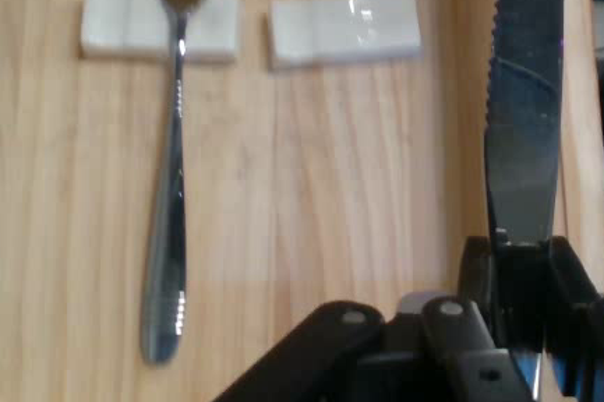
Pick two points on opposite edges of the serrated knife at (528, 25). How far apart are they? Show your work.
True span ~ 1.4 cm
Endpoints: (495, 25), (562, 27)
Span in the image = sqrt((562 - 495)**2 + (27 - 25)**2) = 67 px
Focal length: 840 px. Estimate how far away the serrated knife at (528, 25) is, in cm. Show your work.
Distance = focal length * true span / span in the image = 840 * 1.4 / 67 = 17.6 cm
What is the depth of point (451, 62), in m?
0.43
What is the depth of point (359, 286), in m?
0.40
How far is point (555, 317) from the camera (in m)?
0.16
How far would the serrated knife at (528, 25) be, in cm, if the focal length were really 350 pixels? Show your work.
Distance = focal length * true span / span in the image = 350 * 1.4 / 67 = 7.3 cm
